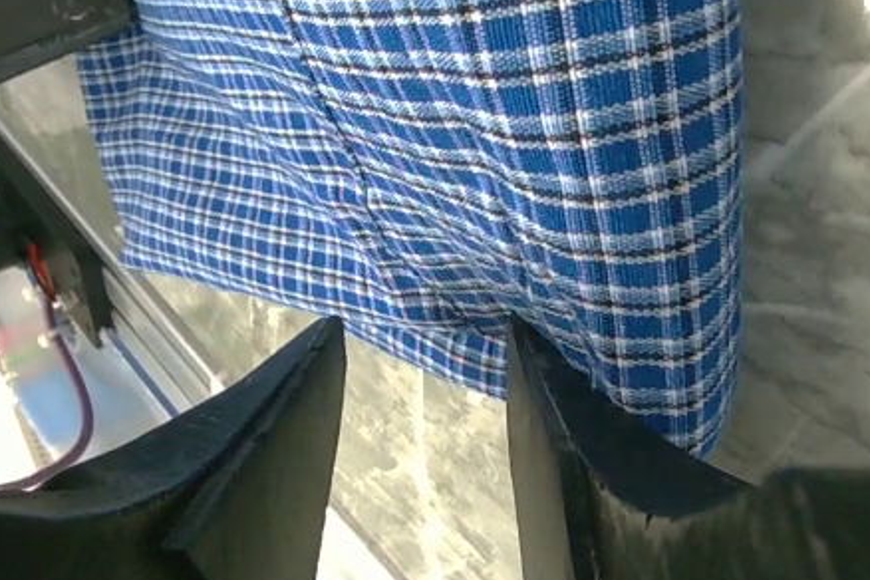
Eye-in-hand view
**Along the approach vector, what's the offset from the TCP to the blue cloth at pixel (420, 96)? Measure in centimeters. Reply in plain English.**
The approach-axis offset between the TCP and the blue cloth at pixel (420, 96) is 0.7 cm.

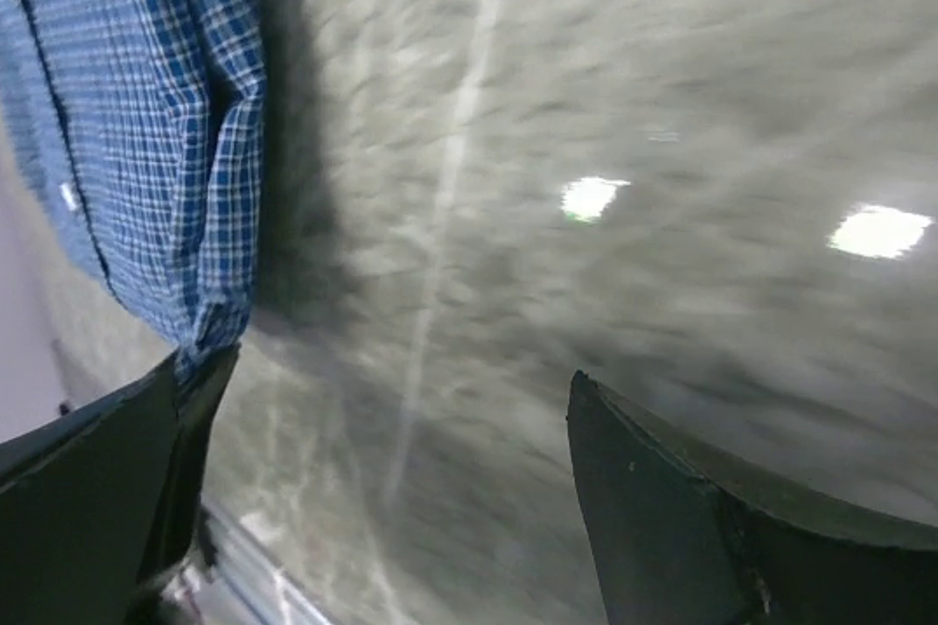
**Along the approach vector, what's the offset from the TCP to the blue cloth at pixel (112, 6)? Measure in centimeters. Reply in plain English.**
The approach-axis offset between the TCP and the blue cloth at pixel (112, 6) is 12.2 cm.

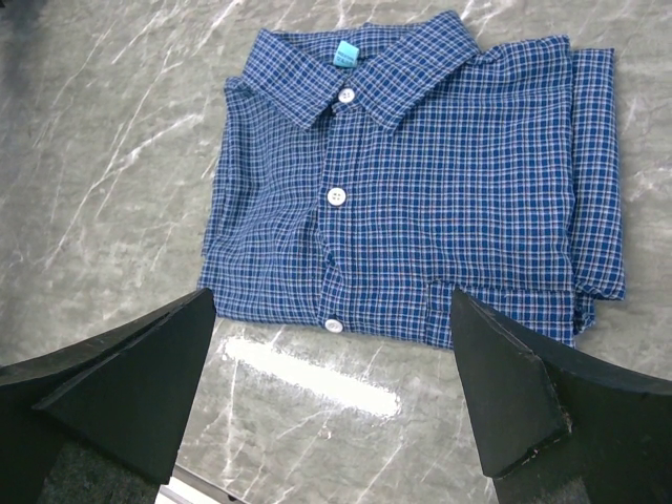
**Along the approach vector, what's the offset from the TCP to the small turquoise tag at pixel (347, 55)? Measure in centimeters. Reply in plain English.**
The approach-axis offset between the TCP and the small turquoise tag at pixel (347, 55) is 23.1 cm.

